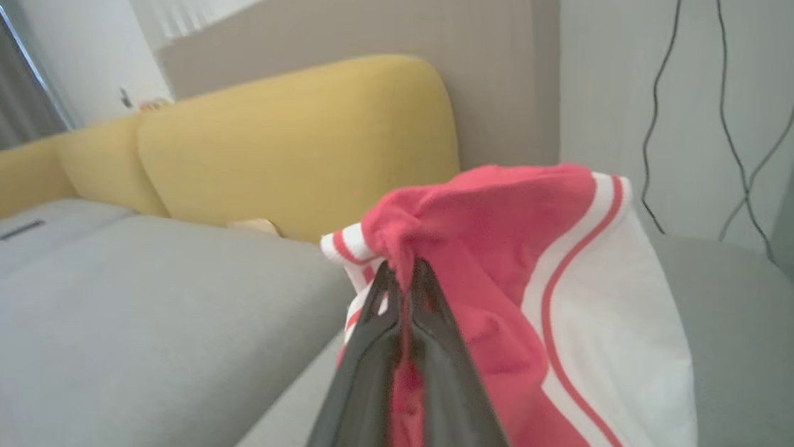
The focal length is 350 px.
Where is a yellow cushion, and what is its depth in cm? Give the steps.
Position in the image: (285, 150)
Edge pixels: (282, 76), (319, 236)
Span in the image = √((319 − 282)² + (236 − 76)²) = 164 px
Real span ≈ 36.9 cm
Distance from the camera = focal length × real span / span in the image = 350 × 36.9 / 164 = 78.8 cm
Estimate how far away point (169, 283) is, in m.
0.688
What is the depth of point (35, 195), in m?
1.910
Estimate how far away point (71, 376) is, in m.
0.503
